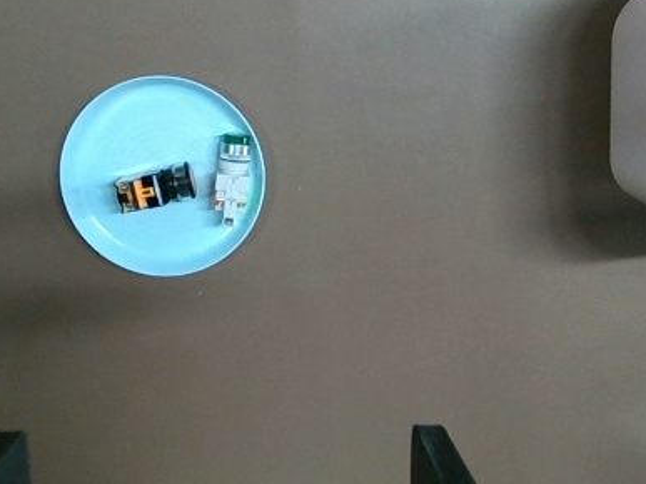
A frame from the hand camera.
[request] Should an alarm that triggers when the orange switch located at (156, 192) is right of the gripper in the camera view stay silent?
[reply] yes
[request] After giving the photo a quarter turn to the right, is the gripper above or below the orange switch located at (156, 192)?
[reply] below
